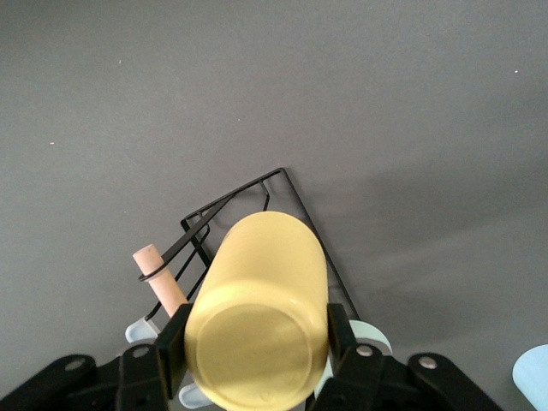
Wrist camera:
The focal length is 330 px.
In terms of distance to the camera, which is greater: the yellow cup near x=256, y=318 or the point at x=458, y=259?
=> The point at x=458, y=259.
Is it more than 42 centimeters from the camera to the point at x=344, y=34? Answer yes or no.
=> No.
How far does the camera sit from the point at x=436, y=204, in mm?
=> 336 millimeters.
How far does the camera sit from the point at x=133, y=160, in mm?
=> 367 millimeters.
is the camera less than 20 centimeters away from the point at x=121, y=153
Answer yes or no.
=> No.
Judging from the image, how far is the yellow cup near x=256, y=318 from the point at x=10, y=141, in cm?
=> 41.2 centimeters.
